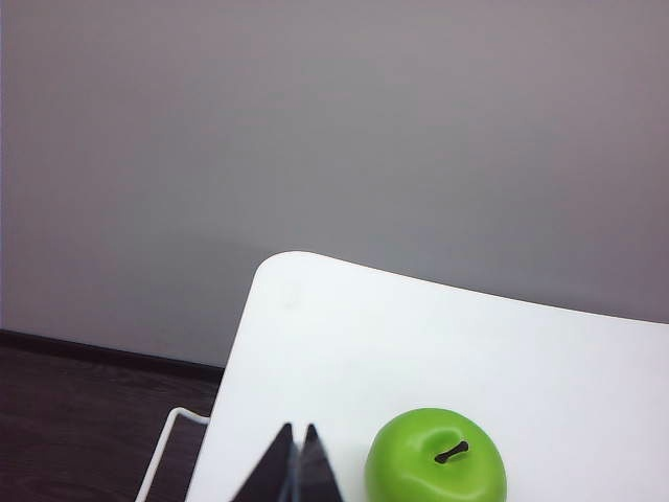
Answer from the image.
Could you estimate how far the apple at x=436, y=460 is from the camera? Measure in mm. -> Its depth is about 267 mm.
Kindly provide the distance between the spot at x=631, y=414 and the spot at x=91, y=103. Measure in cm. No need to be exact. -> Best guess: 81 cm.
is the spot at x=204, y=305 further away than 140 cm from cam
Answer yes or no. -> no
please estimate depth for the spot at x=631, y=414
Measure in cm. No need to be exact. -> I'd say 40 cm.
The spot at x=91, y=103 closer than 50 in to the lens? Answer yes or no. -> yes
